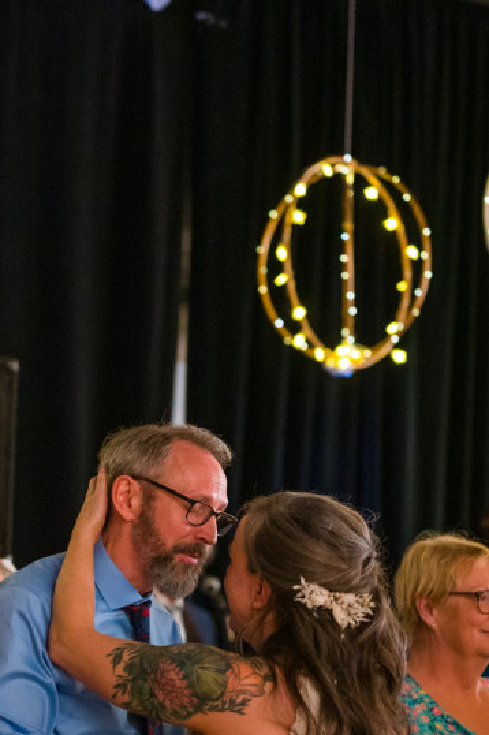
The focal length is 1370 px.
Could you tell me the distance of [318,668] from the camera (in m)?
2.18

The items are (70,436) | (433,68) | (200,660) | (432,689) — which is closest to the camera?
(200,660)

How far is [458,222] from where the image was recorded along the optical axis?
741cm

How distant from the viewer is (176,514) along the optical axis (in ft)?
7.93

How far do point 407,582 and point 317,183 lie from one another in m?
4.20

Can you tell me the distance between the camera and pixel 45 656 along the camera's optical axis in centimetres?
231

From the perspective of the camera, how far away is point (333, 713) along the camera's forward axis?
7.07ft

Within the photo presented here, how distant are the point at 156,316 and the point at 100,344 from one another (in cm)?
30

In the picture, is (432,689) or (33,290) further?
(33,290)

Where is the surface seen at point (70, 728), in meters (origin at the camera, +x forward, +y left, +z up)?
(2.33, 0.30, -0.63)

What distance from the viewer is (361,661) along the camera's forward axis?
2.22 metres

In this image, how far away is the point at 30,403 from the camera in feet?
20.7

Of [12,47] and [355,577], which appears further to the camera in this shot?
[12,47]

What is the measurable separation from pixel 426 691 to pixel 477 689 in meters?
0.17

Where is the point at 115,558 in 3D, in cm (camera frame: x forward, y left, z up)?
(246, 23, -34)

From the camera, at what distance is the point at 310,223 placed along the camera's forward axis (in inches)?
277

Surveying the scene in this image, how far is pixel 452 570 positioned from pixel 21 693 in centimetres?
117

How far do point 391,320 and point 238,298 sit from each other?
972mm

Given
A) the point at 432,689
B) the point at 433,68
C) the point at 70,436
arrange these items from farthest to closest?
the point at 433,68 → the point at 70,436 → the point at 432,689

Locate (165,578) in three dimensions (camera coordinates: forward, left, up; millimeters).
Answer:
(2420, 140, -376)

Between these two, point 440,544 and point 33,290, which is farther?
point 33,290

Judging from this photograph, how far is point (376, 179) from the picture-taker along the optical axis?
18.0 ft

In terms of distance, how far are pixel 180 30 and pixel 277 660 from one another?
5.01 m
